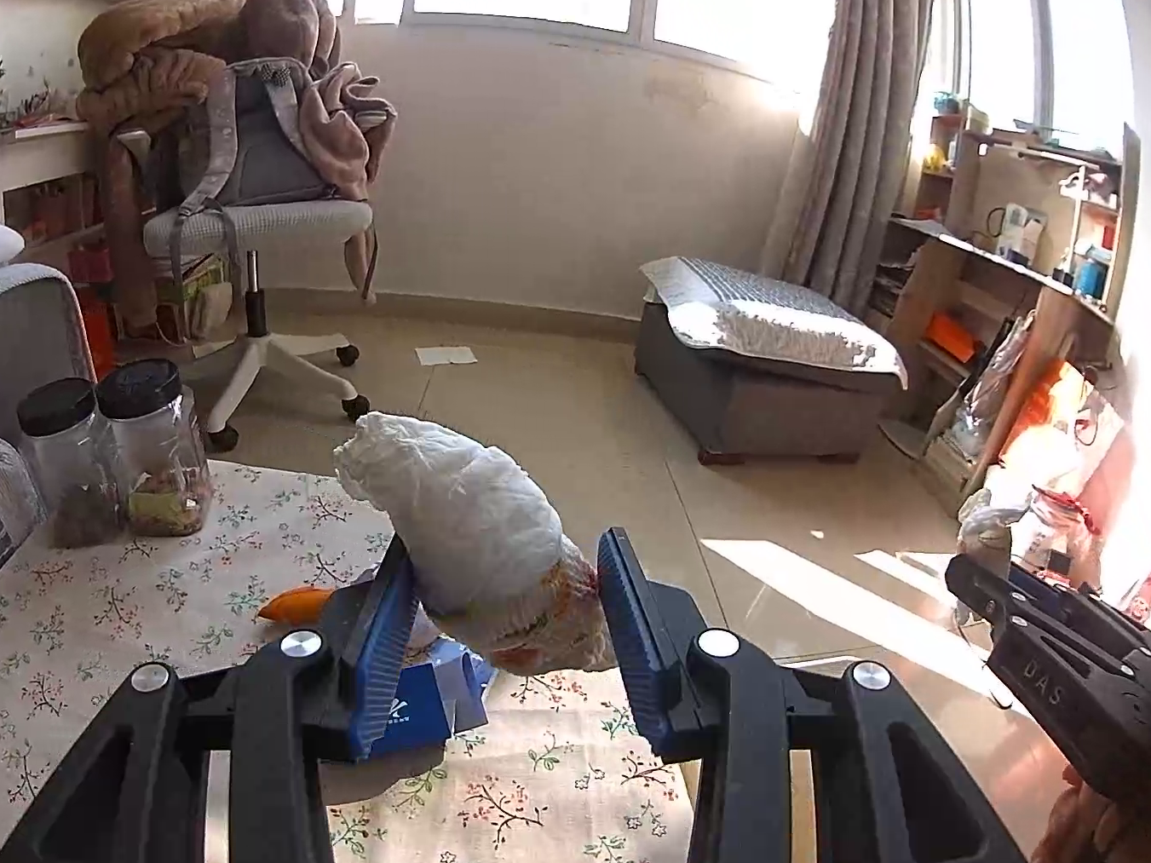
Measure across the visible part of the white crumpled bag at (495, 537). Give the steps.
Real span ≈ 3.4 cm
Edges: (417, 590), (549, 502)
Apparent span = sqrt((549 - 417)^2 + (590 - 502)^2) = 159 px
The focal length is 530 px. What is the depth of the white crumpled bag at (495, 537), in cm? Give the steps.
Distance = focal length * real span / apparent span = 530 * 3.4 / 159 = 11.3 cm
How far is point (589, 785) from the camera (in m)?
0.289
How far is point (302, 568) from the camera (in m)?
0.453
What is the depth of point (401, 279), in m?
1.811
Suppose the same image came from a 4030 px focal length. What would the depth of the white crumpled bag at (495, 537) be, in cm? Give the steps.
Distance = focal length * real span / apparent span = 4030 * 3.4 / 159 = 86.2 cm
